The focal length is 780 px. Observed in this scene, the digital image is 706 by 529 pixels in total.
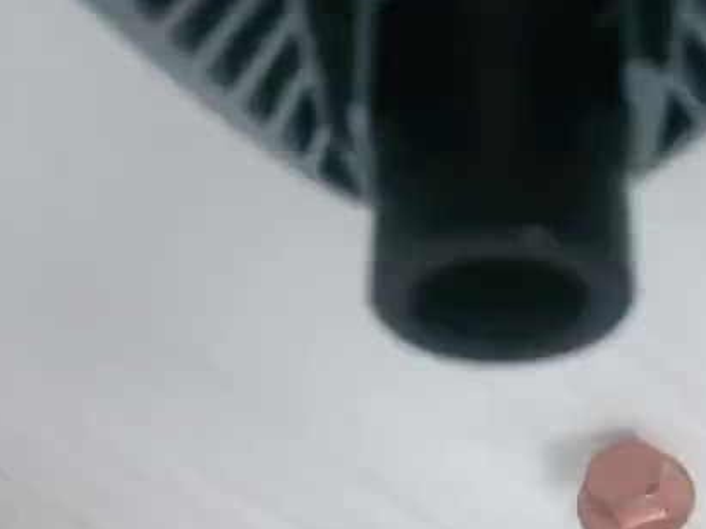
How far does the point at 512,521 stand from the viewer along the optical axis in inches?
8.49

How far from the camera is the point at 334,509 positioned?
22.5 cm

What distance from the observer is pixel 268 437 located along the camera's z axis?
232 mm

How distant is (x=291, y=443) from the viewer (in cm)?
23.1

